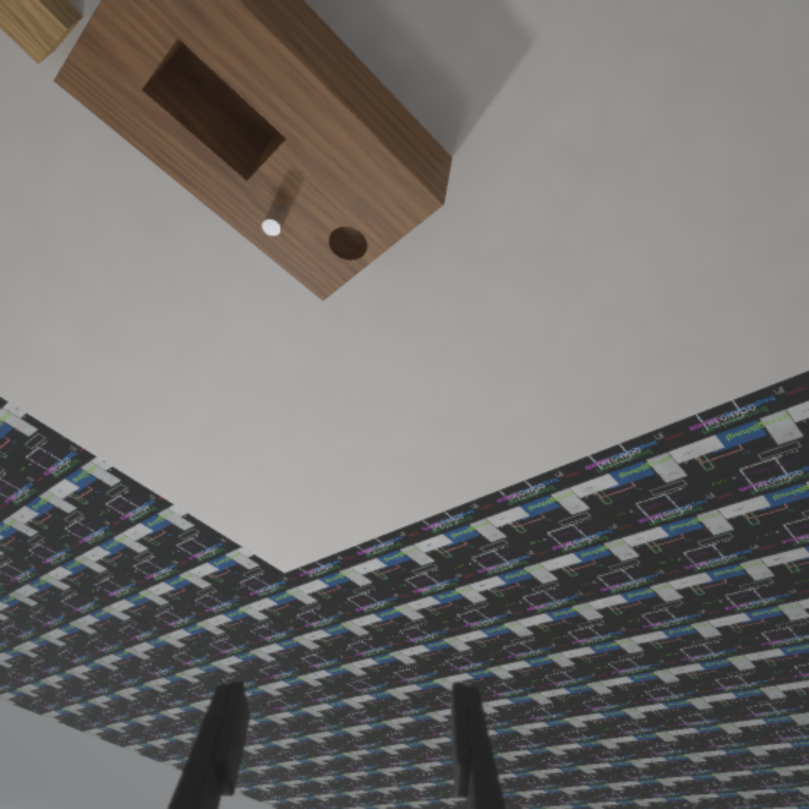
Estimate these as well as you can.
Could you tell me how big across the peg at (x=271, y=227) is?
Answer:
1.0 cm
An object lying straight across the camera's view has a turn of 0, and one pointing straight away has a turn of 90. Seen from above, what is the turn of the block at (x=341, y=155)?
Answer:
45°
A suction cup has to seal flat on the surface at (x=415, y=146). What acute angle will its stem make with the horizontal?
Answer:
0°
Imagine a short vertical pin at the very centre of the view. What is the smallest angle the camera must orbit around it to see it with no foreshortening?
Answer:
43°
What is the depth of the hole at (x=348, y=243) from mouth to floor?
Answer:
1.5 cm
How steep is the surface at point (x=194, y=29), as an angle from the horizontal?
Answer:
0°
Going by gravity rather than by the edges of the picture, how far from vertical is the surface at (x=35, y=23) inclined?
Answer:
90°
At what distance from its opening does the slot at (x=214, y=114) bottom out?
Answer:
4.6 cm
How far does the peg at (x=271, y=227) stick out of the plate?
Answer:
1.6 cm
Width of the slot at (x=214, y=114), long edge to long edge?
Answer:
3.5 cm
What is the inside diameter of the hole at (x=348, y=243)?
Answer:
2.2 cm
